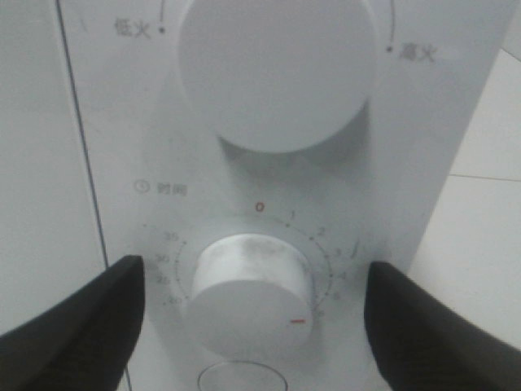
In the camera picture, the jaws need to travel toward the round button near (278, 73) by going up.
